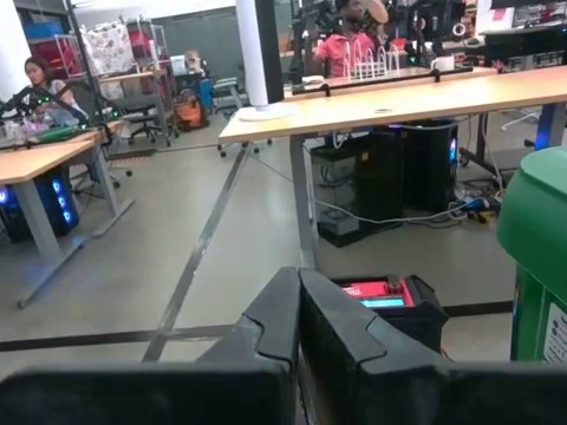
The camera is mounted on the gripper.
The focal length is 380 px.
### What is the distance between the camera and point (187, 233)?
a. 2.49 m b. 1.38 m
a.

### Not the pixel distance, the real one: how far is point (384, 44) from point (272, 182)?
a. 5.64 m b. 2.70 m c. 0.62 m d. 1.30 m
d.

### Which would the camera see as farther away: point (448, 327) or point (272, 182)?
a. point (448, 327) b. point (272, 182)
b.

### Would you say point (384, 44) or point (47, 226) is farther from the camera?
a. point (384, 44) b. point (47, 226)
a.

